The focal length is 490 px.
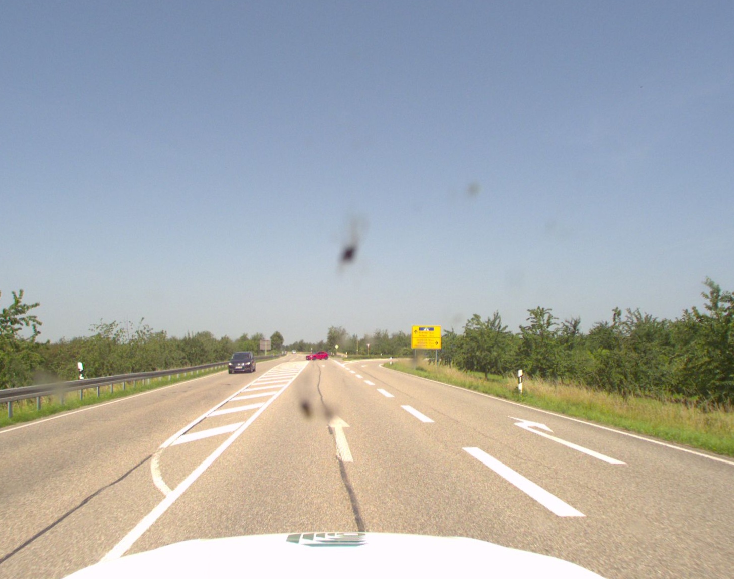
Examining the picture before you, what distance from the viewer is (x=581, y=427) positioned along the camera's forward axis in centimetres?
1075

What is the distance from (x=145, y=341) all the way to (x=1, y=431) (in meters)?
30.4

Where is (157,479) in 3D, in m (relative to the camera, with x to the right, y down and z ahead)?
(-2.62, 2.33, 5.63)

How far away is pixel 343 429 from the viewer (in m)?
9.64

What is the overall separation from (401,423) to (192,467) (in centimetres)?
537

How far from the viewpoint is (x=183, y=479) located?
18.7 feet

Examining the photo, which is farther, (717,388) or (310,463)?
(717,388)

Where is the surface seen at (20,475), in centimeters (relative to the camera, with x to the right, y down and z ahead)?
(-460, 242, 580)

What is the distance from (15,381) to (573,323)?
207 feet

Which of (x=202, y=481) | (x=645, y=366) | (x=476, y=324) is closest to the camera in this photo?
(x=202, y=481)

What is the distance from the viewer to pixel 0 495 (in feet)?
16.2

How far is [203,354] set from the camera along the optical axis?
5664cm

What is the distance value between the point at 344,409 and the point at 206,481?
7.71 metres

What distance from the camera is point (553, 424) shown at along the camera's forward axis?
1196 cm

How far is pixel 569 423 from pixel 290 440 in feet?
22.1

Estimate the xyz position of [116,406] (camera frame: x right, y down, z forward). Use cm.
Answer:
(-813, 368, 1471)

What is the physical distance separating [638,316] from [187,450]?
247ft

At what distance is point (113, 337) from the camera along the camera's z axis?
38868 millimetres

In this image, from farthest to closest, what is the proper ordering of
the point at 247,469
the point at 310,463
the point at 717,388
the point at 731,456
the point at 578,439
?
the point at 717,388
the point at 578,439
the point at 731,456
the point at 310,463
the point at 247,469

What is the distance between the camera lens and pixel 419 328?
38831 mm

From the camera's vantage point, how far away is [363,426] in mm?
10123

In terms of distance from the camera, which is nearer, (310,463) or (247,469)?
(247,469)

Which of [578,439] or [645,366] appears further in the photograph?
[645,366]
